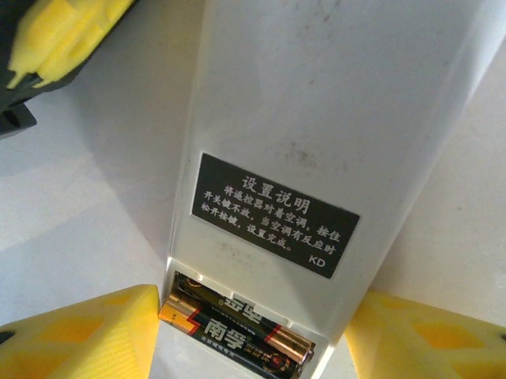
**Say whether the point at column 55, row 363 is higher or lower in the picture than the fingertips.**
Lower.

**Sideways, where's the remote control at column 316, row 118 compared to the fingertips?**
Right 1.1 cm.

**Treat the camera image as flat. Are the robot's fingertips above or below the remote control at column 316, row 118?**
Below.

